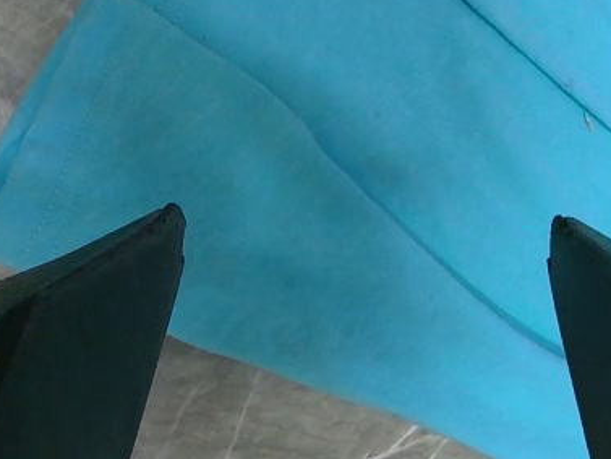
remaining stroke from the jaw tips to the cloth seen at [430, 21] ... 102 millimetres
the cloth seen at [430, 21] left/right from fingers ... 19 millimetres right
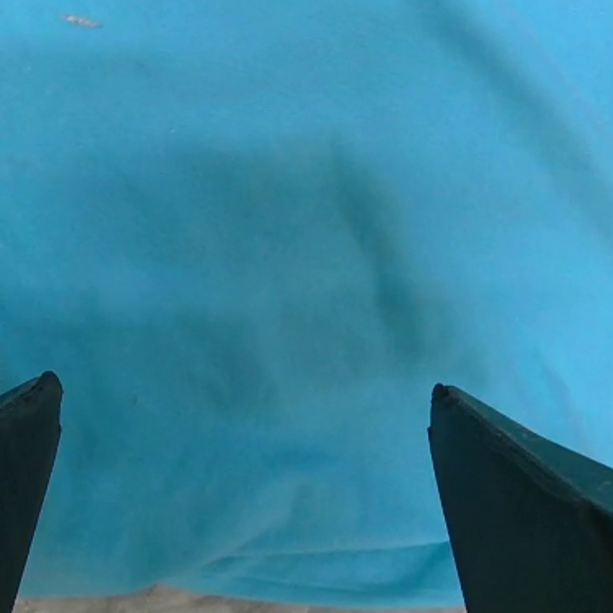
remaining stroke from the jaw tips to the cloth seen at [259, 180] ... 69 millimetres
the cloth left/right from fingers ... 2 millimetres right
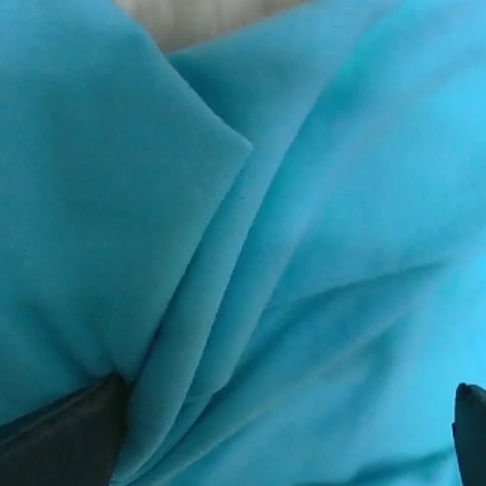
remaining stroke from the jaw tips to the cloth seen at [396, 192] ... 63 millimetres
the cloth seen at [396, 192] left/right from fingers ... 32 millimetres right
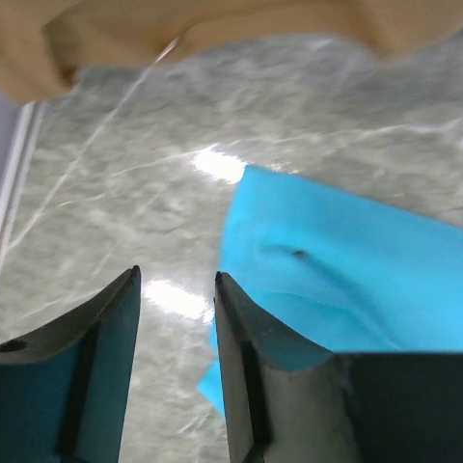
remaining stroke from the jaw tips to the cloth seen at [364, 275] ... 73 millimetres
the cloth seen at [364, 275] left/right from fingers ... 132 millimetres right
